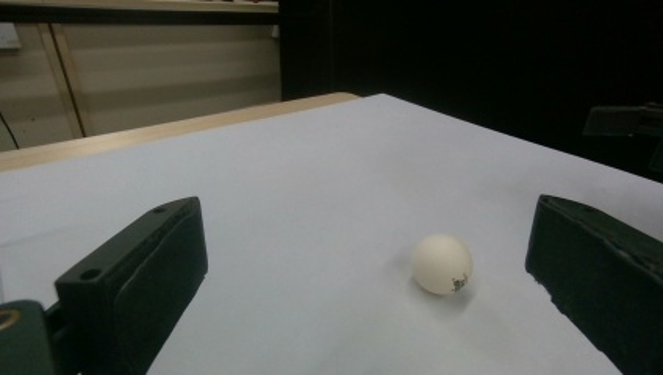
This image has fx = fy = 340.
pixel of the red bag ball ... no red bag ball visible
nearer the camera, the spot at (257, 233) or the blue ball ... no blue ball visible
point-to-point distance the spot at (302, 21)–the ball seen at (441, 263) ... 128.3 centimetres
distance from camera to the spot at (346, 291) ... 22.5 centimetres
